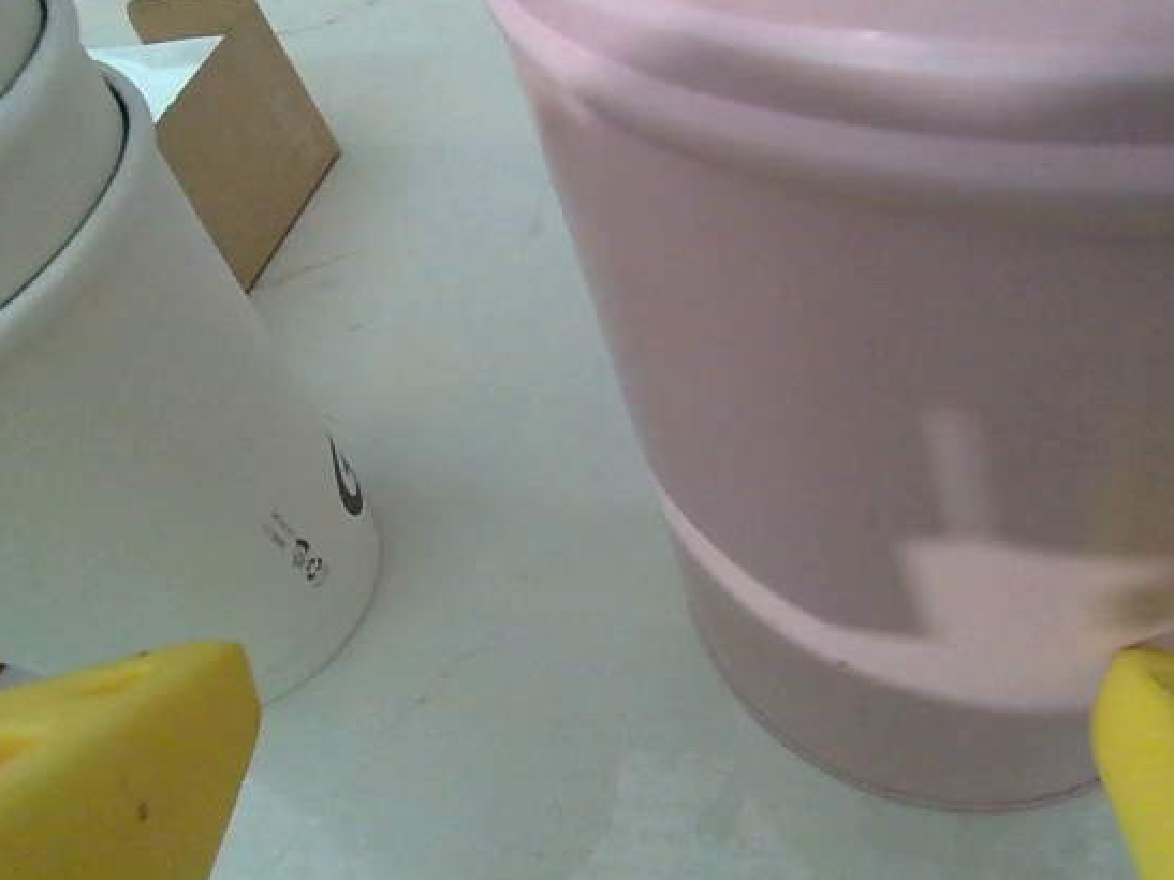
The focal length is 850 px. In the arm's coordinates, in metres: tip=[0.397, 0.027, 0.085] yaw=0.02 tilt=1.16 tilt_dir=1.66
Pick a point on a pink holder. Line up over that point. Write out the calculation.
Pink holder: pixel (945, 408)
Where the gripper would land: (733, 831)
Offset right in the image ~ 0.025 m
Offset up in the image ~ 0.000 m
Image right, in the arm's axes = (cos(yaw), sin(yaw)) = (cos(0.02), sin(0.02)) = (1.000, 0.020)
Image up, in the arm's axes = (-sin(yaw), cos(yaw)) = (-0.020, 1.000)
Move = offset right * image right + offset up * image up = 0.025 * (1.000, 0.020) + 0.000 * (-0.020, 1.000) = (0.025, 0.001) m
New position = tip + move = (0.397, 0.027) + (0.025, 0.001) = (0.422, 0.028) m
Length of the move = sqrt(0.025**2 + 0.001**2) = 0.025 m
Already lined up (within 0.02 m)? 0.025 >= 0.02, so no
